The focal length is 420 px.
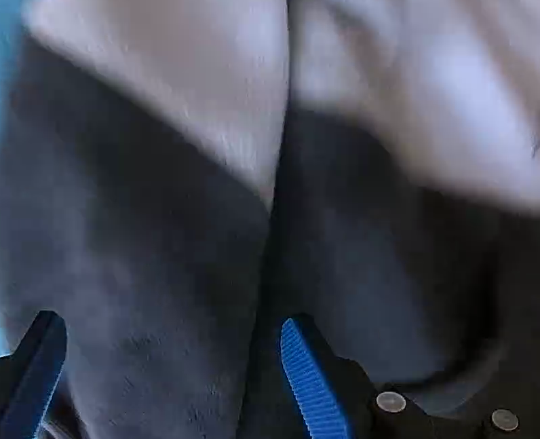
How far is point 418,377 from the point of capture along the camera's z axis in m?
0.159

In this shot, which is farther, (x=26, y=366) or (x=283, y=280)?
(x=283, y=280)

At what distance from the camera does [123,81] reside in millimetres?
123

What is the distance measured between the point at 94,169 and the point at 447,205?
0.437 ft

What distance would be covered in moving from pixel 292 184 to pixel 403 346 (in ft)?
0.259

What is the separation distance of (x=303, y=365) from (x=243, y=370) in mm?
44

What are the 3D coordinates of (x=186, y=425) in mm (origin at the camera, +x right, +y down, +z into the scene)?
(-27, 76, 138)

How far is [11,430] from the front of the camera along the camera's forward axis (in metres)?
0.062

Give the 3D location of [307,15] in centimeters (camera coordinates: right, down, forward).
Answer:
(1.7, -7.2, 13.8)

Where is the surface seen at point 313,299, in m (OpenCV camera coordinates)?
(0.017, 0.029, 0.151)

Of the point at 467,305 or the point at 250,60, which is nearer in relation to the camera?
the point at 250,60

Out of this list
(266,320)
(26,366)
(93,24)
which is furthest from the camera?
(266,320)

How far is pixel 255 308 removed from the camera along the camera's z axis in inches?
5.47

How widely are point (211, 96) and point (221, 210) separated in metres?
0.036

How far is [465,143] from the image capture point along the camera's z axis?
6.07 inches

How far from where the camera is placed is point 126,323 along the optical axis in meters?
0.132

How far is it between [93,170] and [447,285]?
142 millimetres

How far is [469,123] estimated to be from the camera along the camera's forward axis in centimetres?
15.2

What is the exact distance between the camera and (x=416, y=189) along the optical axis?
0.507 feet

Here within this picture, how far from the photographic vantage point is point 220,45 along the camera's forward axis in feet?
0.404

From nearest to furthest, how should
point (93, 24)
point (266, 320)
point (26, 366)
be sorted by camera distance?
point (26, 366), point (93, 24), point (266, 320)

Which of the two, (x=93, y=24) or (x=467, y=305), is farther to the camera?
(x=467, y=305)

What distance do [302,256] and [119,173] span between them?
7.0 centimetres
